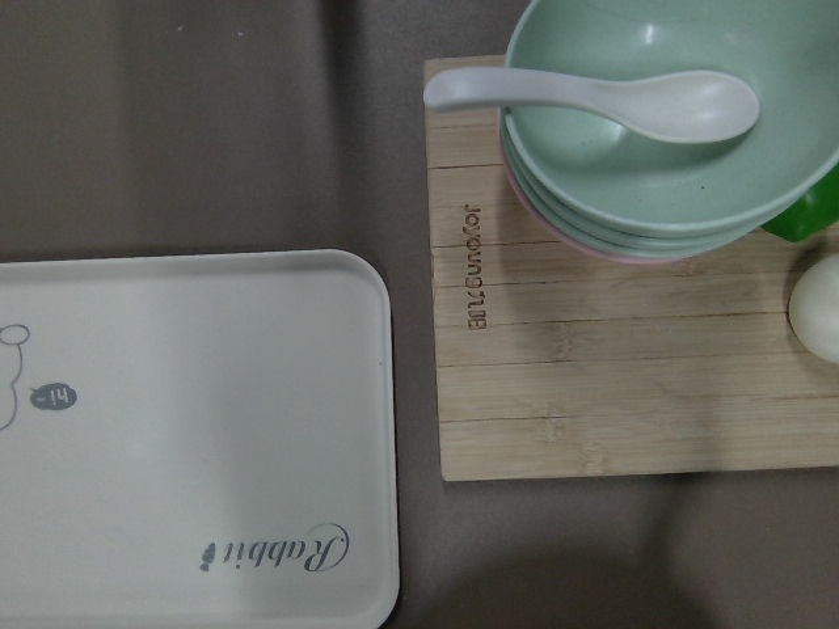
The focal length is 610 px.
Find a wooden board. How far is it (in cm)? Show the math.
Position in the image: (629, 366)
Endpoints: (434, 299), (790, 288)
Apparent size = sqrt((790 - 434)^2 + (299 - 288)^2) = 356 px
True size ≈ 19.7 cm
Depth = focal length * true size / apparent size = 610 * 19.7 / 356 = 33.8 cm
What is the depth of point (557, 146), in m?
0.276
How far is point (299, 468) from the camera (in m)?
0.355
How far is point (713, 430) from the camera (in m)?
0.333
